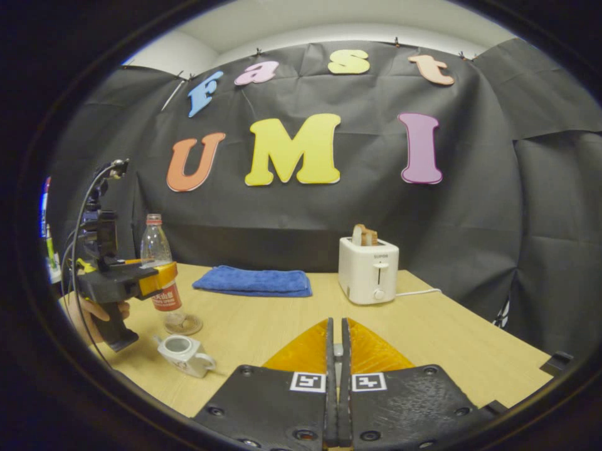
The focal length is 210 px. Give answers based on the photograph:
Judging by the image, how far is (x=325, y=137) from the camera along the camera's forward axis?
0.67m

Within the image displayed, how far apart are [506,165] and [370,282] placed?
0.68 meters

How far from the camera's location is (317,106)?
2.251ft

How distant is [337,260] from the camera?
68.9 centimetres

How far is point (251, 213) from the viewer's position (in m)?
0.72

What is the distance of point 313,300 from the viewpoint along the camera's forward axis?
19.30 inches

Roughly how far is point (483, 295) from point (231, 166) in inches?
43.22

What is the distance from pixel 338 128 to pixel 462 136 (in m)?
0.46

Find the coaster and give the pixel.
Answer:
(184, 323)

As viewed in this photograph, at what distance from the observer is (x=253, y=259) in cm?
73.1

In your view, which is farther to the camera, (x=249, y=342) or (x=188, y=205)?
(x=188, y=205)

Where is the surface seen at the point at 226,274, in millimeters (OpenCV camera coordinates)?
(-262, 185, 642)

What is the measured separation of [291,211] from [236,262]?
1.013ft

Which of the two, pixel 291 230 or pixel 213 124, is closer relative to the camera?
pixel 291 230

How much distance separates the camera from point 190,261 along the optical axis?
0.79 m

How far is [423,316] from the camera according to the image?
0.34 m

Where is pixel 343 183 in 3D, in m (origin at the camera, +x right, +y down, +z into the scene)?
(0.140, -0.162, 0.654)

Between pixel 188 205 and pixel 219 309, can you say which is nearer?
pixel 219 309
